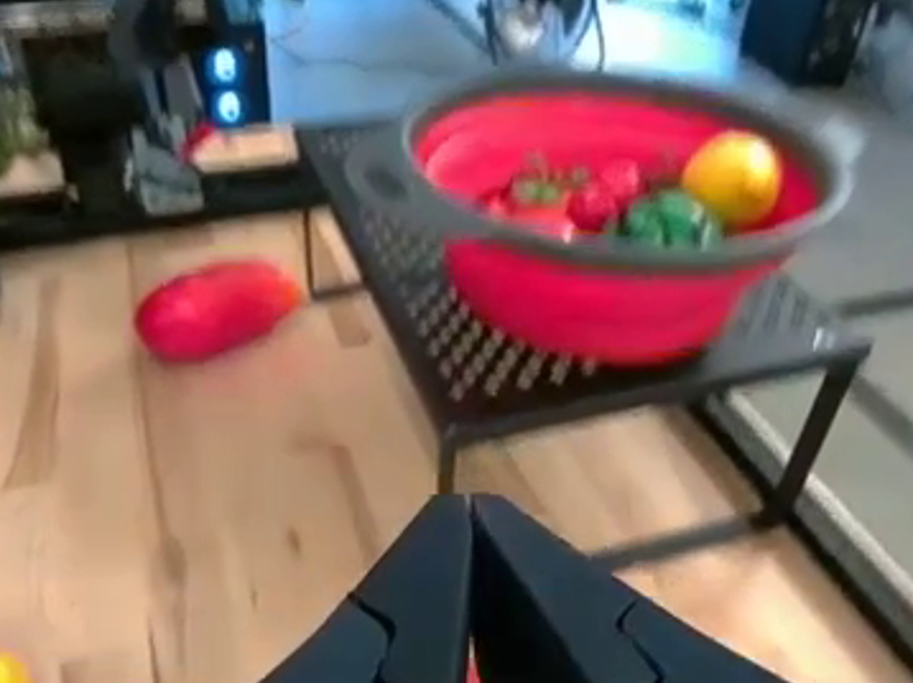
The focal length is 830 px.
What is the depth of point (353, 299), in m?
0.642
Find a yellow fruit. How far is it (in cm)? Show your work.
Location: (733, 169)
Endpoints: (703, 147), (774, 205)
Apparent span = √((774 − 703)² + (205 − 147)²) = 92 px
Real span ≈ 4.3 cm
Distance from the camera = focal length × real span / apparent span = 830 × 4.3 / 92 = 38.8 cm
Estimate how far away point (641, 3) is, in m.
3.789
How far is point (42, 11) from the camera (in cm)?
47.1
